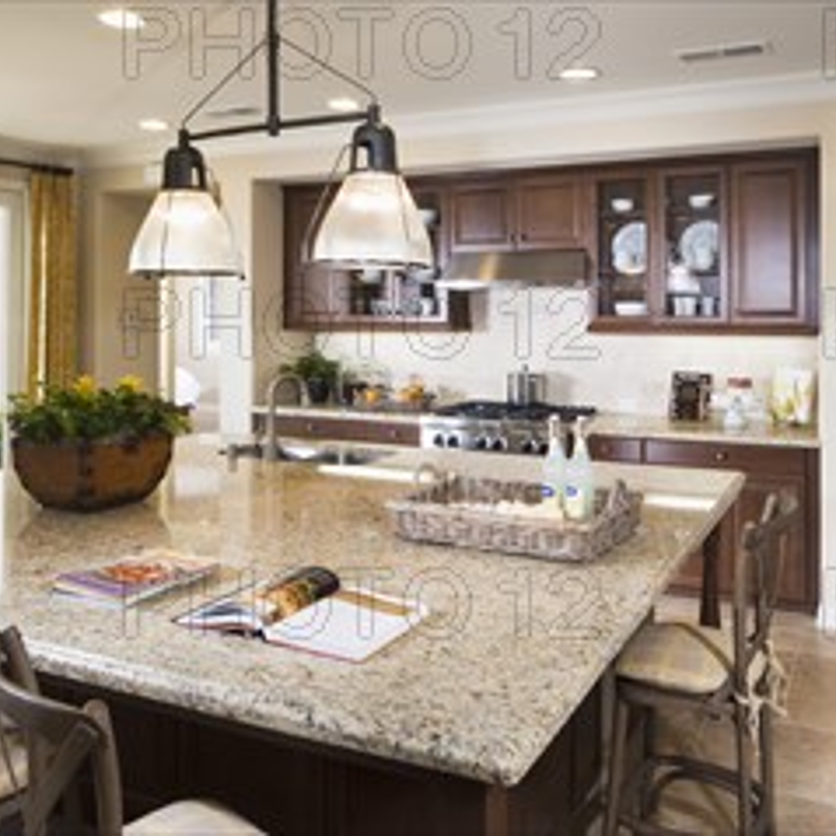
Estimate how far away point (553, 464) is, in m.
2.137
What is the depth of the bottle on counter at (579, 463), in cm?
205.9
